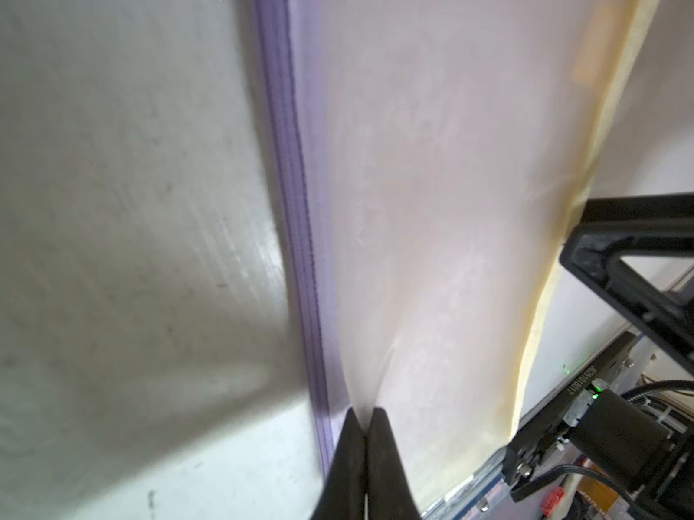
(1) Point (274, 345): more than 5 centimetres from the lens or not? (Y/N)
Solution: Y
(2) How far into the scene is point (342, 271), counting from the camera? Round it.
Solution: approx. 8 centimetres
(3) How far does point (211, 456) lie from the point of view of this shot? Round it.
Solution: approx. 9 centimetres
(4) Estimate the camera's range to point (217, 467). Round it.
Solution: approx. 10 centimetres
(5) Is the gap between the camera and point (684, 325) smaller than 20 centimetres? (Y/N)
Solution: Y
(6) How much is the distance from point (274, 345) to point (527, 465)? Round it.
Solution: approx. 28 centimetres
